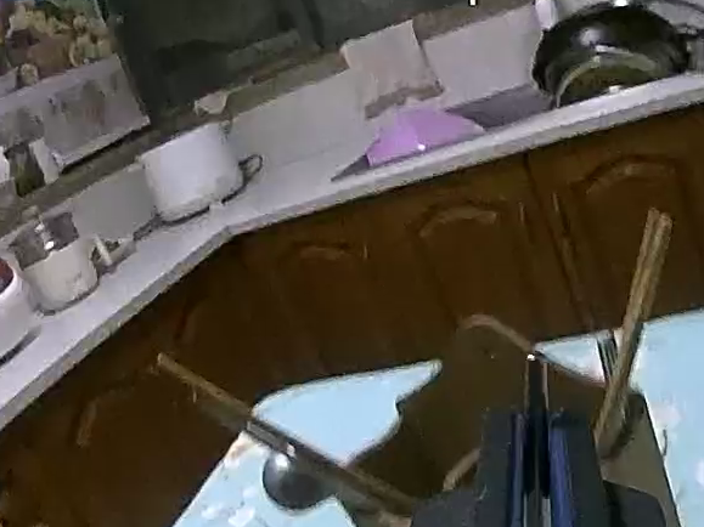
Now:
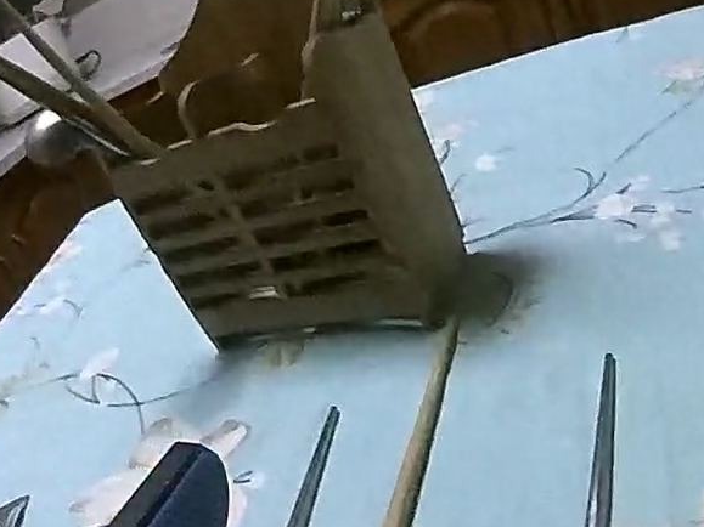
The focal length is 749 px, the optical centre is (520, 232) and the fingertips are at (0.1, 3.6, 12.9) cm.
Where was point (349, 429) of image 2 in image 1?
out of view
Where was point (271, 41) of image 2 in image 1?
[523, 409]
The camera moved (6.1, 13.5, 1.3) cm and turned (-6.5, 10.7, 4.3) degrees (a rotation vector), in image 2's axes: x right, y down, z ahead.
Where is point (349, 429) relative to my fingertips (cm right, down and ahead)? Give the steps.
Same point in image 1: out of view, so can't triangulate
Depth ≈ 27.9 cm
Right of the camera ≈ -6.6 cm
Down from the camera ≈ 7.7 cm
Offset = (right, down, depth) - fingertips = (-6.6, 7.7, 27.9) - (0.1, 3.6, 12.9) = (-6.7, 4.1, 15.0) cm
Between the fingers? no
